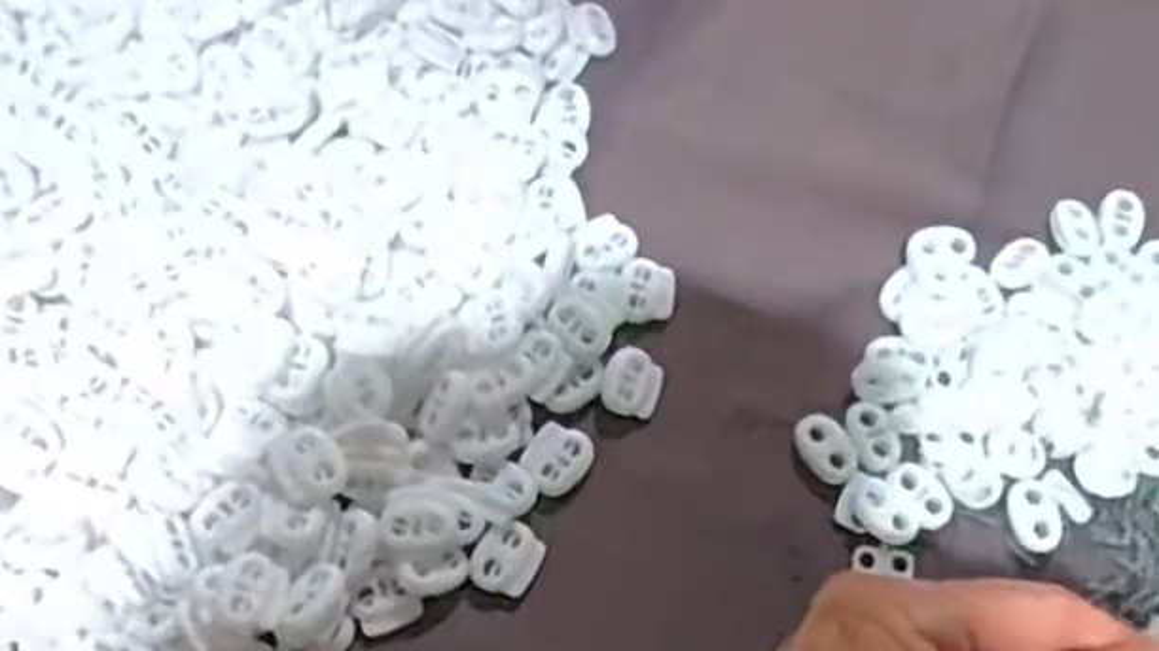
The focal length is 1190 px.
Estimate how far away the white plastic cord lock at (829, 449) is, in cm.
36.8
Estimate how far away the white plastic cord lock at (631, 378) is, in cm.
37.4
